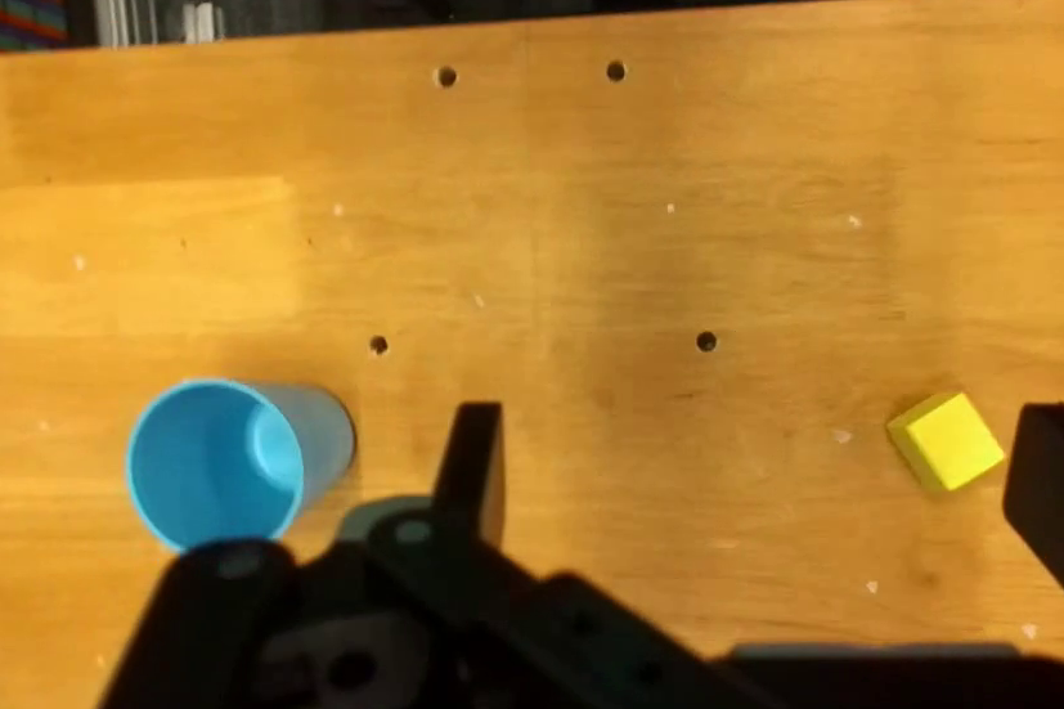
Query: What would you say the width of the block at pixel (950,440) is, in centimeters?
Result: 3.9 cm
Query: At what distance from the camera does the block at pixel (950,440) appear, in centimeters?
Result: 42.8 cm
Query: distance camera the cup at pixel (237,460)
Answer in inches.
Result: 19.3 in
